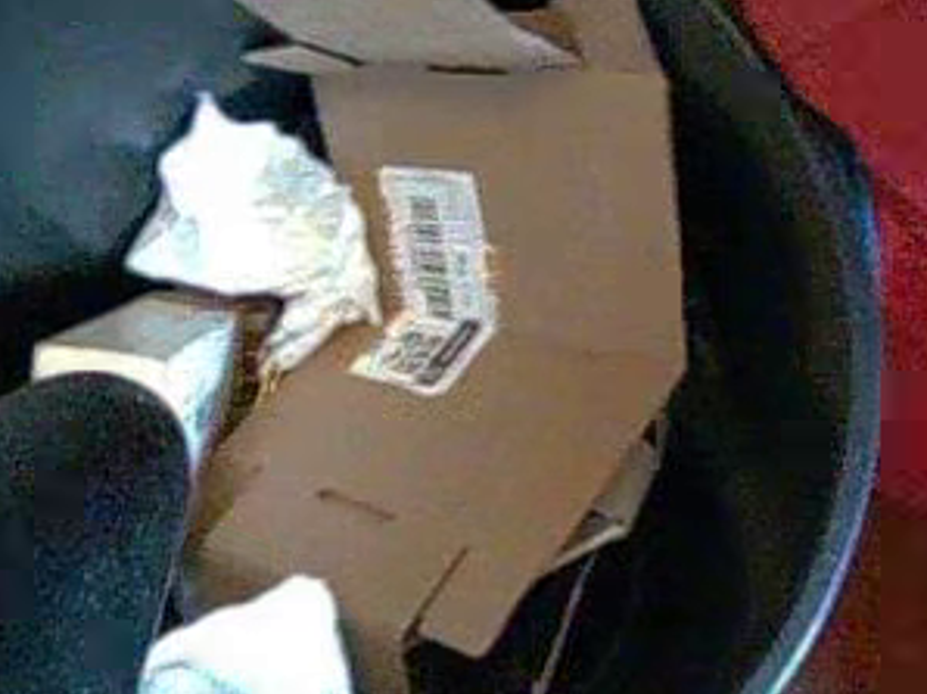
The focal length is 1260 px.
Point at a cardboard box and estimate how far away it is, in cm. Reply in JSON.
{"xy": [418, 471], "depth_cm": 42.0}
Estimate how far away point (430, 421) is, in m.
0.44
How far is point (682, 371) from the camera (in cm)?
41.5
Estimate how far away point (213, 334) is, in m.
0.44
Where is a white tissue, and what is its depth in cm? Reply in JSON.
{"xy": [253, 216], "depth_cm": 46.7}
